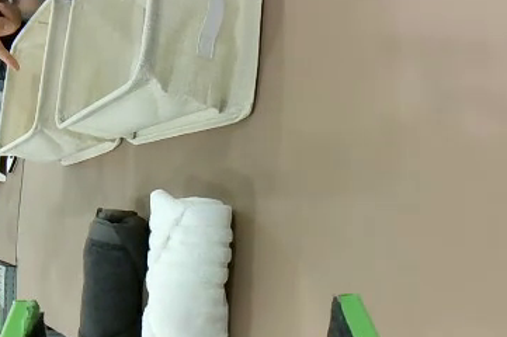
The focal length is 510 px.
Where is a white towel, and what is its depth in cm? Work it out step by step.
Pixel: (187, 313)
Edges: (147, 300), (226, 305)
Size in the image = sqrt((226 - 147)^2 + (305 - 300)^2) = 79 px
True size: about 7.5 cm
Distance = focal length * true size / size in the image = 510 * 7.5 / 79 = 48.4 cm
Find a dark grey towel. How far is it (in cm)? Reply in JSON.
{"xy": [115, 253], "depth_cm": 61.3}
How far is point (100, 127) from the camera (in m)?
0.62
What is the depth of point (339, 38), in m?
0.42
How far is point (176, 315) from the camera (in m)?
0.46
